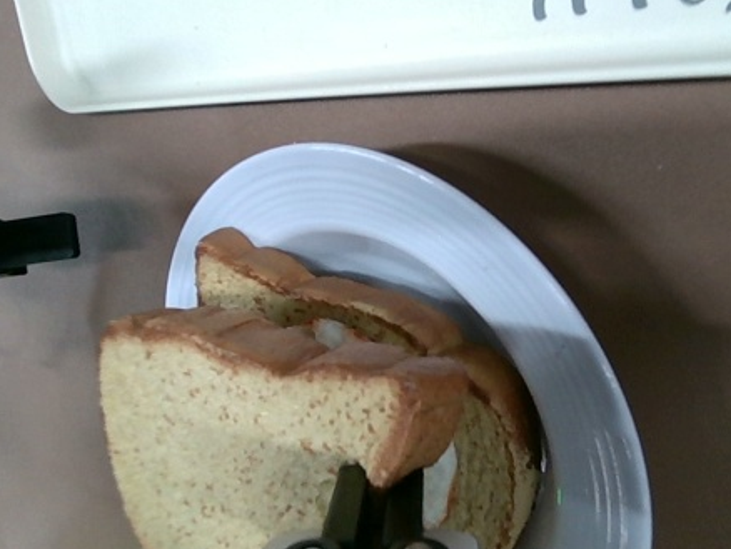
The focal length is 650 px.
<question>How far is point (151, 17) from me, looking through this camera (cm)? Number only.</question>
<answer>29.6</answer>
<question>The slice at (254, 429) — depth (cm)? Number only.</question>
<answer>17.8</answer>
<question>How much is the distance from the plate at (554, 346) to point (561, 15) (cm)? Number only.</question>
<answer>9.3</answer>
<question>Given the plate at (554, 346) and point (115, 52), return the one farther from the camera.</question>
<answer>point (115, 52)</answer>
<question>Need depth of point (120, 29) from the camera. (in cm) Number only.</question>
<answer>31.3</answer>
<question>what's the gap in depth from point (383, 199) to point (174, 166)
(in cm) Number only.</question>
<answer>11.9</answer>
